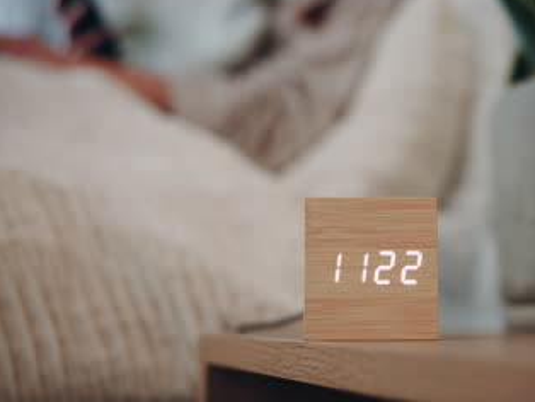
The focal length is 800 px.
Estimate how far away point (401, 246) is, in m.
0.408
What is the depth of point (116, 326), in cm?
53.1
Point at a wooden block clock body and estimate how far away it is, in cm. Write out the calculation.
Location: (370, 269)
Edges: (370, 338), (372, 198)
Apparent size = √((372 - 370)² + (338 - 198)²) = 140 px
Real size ≈ 7.1 cm
Distance = focal length × real size / apparent size = 800 × 7.1 / 140 = 40.6 cm
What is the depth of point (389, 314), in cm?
39.7
